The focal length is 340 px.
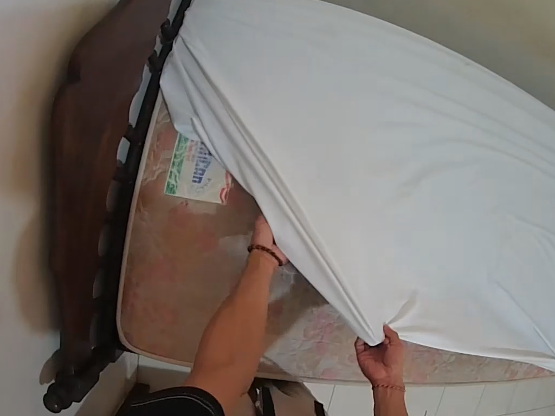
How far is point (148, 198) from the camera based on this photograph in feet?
2.341

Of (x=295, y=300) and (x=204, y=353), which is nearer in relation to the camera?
(x=204, y=353)

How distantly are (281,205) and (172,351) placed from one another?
42.1 centimetres

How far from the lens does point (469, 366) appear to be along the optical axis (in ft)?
2.555

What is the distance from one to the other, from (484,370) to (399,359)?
54.9cm

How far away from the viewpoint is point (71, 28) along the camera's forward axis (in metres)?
0.371

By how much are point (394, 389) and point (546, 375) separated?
3.244 ft

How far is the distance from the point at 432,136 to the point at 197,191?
56.8 cm

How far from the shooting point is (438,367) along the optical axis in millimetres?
776

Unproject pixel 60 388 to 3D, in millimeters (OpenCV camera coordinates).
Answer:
(-399, 311, 445)

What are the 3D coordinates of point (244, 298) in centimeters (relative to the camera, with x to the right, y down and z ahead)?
(-4.8, 13.0, 47.0)

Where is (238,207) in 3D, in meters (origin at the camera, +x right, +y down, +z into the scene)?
(-0.087, -0.001, 0.744)

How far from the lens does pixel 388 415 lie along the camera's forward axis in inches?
16.84

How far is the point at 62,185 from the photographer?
419mm

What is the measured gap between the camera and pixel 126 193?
71.7cm

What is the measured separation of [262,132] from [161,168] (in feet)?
0.805

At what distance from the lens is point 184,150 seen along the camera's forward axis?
73.1cm

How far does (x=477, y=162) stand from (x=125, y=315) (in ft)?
3.130

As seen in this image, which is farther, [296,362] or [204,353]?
[296,362]

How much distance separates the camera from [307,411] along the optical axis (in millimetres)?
587
